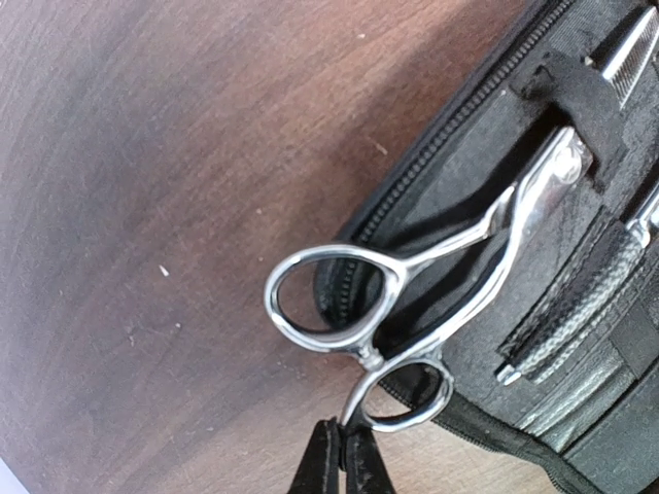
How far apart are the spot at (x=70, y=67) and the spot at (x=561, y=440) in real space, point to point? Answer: 0.263 metres
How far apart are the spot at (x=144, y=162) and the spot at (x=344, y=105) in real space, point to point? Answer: 0.076 metres
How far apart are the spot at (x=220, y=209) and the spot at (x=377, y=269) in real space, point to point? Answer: 0.056 metres
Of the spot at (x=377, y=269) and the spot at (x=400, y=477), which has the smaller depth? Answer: the spot at (x=377, y=269)
